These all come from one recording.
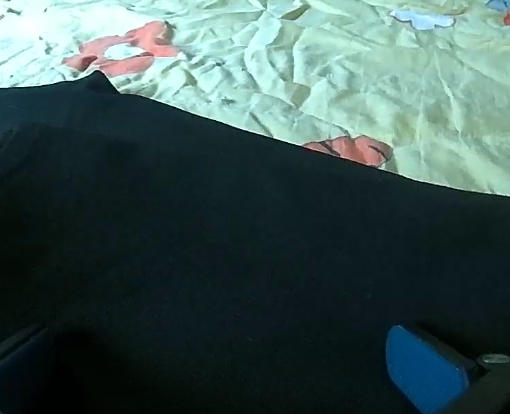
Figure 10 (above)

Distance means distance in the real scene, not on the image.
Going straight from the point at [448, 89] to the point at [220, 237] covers 215 mm.
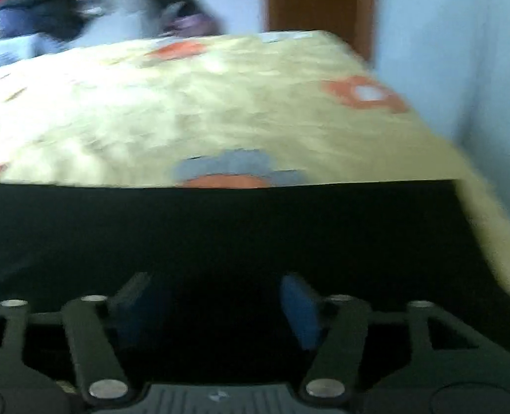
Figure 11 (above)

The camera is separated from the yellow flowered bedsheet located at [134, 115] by 360 mm.
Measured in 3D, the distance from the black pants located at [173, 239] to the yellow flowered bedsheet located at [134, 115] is 224 mm.
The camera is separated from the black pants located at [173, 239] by 184 mm.
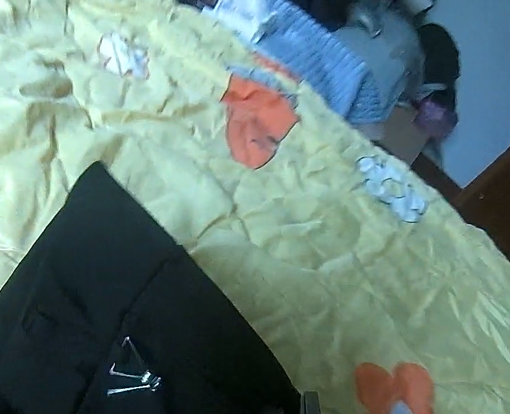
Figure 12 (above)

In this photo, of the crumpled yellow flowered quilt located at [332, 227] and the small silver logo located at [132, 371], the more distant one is the crumpled yellow flowered quilt.
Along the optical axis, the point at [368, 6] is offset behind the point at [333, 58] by 863 mm.
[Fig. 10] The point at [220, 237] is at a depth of 181 mm.
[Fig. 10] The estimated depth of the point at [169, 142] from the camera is 226 mm.
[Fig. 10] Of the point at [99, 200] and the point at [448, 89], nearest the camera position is the point at [99, 200].
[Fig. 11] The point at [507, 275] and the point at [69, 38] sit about 2006 mm from each other.
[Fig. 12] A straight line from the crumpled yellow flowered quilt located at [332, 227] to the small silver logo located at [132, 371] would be 248 mm long.
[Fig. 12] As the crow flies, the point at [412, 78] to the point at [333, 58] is 1106 mm.
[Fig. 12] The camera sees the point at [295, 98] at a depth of 561 mm.
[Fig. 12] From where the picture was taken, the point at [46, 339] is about 189 mm away.
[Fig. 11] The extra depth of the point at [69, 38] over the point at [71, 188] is 1351 mm.
